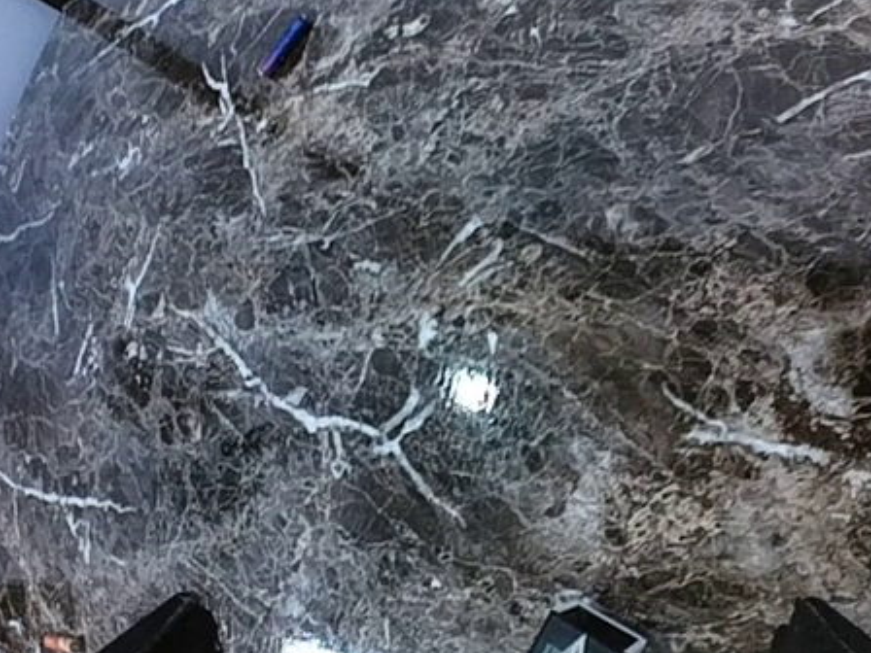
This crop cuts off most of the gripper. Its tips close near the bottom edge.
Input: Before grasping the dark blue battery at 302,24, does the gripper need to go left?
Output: yes
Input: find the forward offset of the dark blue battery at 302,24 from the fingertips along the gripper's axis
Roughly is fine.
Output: 34 cm
